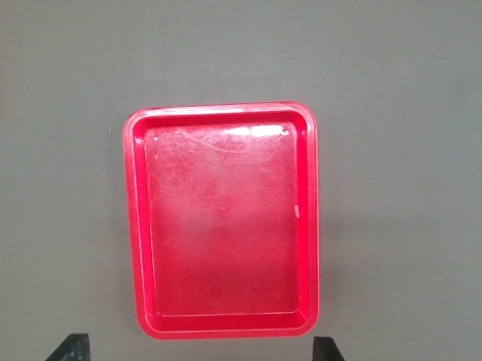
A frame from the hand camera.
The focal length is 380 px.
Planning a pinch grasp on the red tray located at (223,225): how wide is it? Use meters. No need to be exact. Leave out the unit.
0.27
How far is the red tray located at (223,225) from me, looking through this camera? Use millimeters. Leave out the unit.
565
